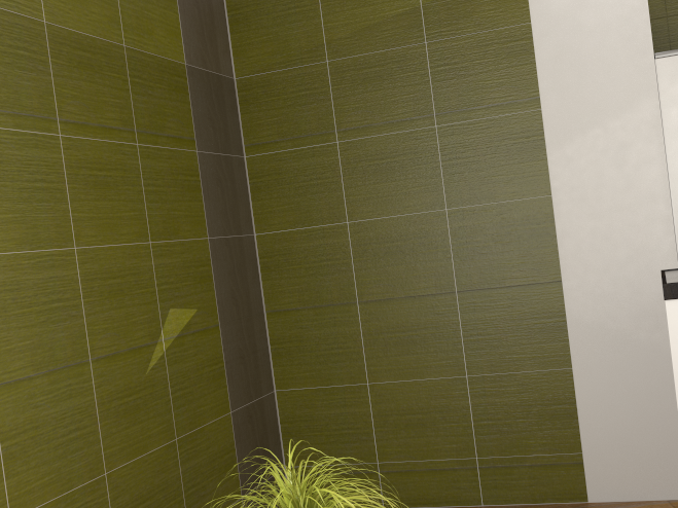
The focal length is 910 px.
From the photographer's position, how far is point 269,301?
4.85m

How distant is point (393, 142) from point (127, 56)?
1.39 meters

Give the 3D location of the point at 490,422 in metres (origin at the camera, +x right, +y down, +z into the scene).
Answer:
(0.75, 0.84, 4.49)

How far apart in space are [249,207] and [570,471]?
211 centimetres

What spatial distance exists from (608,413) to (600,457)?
0.71 ft

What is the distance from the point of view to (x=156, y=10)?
415 cm

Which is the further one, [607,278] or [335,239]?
[335,239]

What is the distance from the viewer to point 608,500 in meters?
4.33

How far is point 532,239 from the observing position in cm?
438

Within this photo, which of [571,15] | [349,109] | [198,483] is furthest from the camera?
[349,109]

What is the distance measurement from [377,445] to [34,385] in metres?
2.10

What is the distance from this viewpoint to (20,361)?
3.02m

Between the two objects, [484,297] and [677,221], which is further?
[484,297]

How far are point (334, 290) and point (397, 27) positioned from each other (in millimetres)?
1367

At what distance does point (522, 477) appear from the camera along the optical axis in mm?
4457

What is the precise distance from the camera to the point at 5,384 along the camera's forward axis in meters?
2.95

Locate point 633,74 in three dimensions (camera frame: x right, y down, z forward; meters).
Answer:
(1.36, -0.83, 4.19)

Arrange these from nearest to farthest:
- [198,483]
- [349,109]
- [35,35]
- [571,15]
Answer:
[35,35]
[198,483]
[571,15]
[349,109]

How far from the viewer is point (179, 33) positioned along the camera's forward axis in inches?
171

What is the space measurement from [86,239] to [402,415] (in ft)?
6.40

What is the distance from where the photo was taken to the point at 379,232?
4.64 meters

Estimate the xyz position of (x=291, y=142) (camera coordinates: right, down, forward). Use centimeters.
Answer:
(-24, -58, 477)

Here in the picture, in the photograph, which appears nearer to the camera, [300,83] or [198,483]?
[198,483]
